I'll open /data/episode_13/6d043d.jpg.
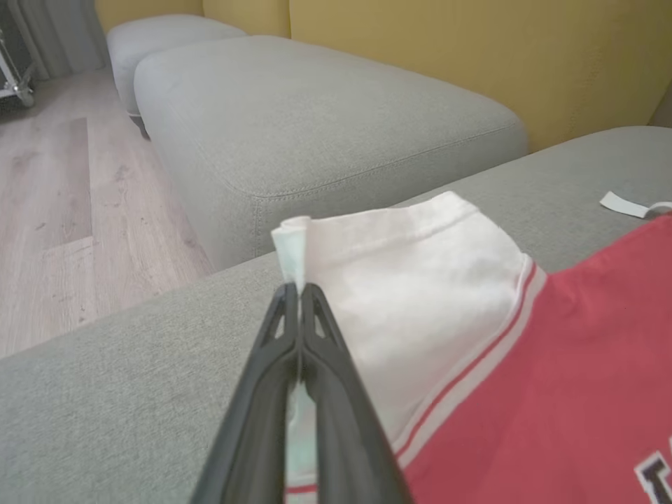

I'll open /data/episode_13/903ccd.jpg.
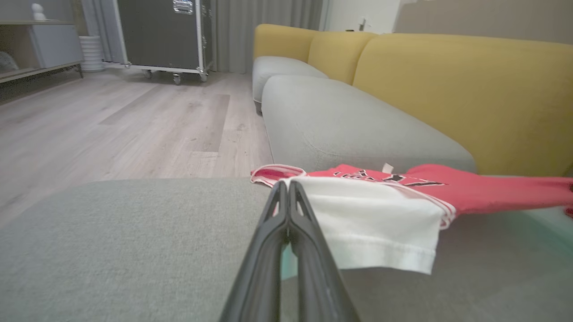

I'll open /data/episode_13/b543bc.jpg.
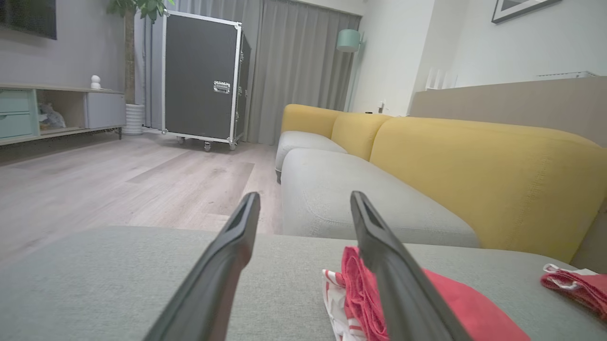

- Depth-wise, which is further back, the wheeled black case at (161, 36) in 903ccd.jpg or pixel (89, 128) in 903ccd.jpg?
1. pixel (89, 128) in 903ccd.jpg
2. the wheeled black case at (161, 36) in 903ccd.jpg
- 2
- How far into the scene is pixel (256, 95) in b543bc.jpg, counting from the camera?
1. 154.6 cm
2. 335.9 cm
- 2
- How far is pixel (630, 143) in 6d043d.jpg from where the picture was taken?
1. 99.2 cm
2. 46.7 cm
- 2
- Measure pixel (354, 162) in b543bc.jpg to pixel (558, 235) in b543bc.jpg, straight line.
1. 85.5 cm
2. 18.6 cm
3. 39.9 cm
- 1
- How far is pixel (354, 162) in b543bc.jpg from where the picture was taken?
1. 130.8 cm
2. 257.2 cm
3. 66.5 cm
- 1
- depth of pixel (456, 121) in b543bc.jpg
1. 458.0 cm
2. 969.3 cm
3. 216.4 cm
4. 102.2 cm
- 4
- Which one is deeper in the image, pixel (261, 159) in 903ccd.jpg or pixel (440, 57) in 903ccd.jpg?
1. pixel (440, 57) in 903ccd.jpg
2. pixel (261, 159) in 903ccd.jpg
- 2
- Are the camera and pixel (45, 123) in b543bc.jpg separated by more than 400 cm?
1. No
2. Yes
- 1
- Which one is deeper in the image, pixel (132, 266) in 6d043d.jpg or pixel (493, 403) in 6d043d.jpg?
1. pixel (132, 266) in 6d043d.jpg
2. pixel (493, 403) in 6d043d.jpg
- 1
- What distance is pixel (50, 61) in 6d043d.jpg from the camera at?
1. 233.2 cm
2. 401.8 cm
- 1
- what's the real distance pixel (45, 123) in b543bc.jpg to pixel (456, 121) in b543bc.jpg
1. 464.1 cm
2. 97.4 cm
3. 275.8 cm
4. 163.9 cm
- 3
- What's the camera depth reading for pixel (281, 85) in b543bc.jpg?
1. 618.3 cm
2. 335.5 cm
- 2
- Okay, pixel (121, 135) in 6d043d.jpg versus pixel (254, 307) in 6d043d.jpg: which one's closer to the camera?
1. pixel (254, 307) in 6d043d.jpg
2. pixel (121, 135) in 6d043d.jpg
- 1
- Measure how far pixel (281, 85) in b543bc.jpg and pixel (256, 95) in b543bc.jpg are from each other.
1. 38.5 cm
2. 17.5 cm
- 1
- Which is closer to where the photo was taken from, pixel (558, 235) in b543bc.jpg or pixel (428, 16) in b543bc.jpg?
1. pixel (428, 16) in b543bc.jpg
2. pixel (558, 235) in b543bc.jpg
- 2
